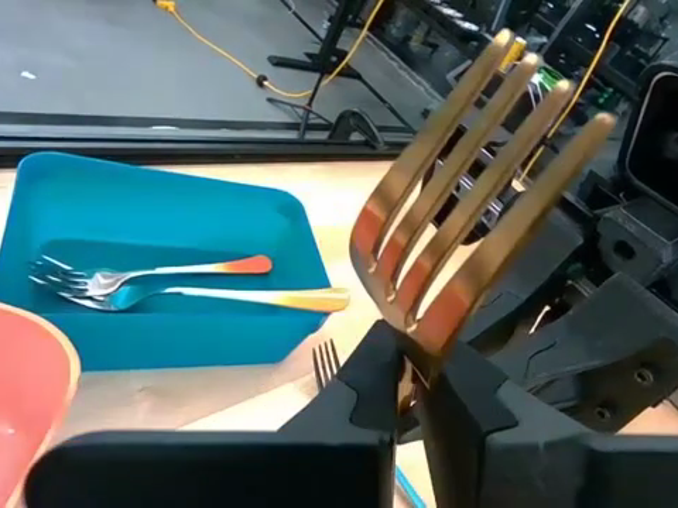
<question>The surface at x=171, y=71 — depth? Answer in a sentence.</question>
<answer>The estimated depth of the surface at x=171, y=71 from the camera is 2.20 metres.</answer>
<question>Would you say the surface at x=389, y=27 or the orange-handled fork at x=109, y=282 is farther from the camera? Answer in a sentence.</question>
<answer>Of the surface at x=389, y=27 and the orange-handled fork at x=109, y=282, the one farther from the camera is the surface at x=389, y=27.</answer>
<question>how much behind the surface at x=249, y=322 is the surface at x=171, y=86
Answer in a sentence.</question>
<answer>Along the optical axis, the surface at x=171, y=86 is offset behind the surface at x=249, y=322 by 1.83 metres.</answer>
